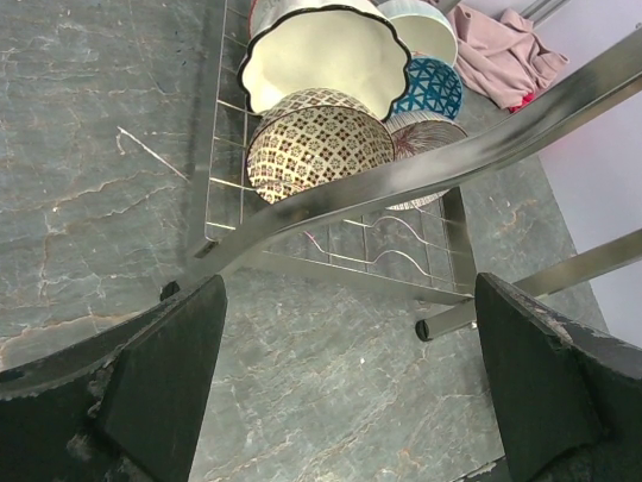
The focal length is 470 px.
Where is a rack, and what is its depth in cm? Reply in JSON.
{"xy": [373, 251], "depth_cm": 49.3}
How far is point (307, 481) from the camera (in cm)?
34.5
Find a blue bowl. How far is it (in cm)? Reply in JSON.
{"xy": [434, 81], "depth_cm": 46.6}
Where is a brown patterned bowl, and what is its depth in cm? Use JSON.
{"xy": [320, 138], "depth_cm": 35.7}
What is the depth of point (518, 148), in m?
0.19
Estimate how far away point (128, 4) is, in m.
0.42
